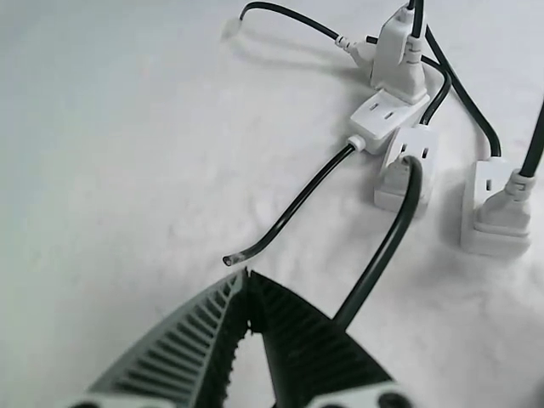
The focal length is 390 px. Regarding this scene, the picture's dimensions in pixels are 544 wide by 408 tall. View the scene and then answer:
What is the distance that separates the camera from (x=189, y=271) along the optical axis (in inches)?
8.22

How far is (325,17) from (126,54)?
0.161 m

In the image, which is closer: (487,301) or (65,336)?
(487,301)

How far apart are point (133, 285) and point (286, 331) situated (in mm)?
136

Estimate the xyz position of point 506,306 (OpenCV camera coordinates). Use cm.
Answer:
(11.1, 4.9, 17.7)

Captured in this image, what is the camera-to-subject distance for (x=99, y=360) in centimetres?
19.4

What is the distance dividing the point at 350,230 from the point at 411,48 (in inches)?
4.04

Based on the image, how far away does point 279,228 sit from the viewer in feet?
0.686

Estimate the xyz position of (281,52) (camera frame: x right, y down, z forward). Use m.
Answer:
(0.013, -0.108, 0.285)

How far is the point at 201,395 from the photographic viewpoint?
78mm

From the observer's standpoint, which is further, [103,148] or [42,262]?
[103,148]

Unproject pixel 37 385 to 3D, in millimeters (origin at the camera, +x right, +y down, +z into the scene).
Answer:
(-113, 93, 193)

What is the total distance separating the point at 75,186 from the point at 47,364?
107mm

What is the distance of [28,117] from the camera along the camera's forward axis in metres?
0.294

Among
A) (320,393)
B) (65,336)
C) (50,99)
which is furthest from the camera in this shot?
(50,99)

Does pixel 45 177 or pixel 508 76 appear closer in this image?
pixel 508 76

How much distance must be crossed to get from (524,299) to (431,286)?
41mm

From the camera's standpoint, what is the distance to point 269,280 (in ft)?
0.394

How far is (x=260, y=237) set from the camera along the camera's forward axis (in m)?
0.212

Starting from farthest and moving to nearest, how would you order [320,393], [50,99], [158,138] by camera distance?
[50,99] → [158,138] → [320,393]

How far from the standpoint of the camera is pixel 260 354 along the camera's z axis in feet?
0.599

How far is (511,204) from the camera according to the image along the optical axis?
0.159 metres
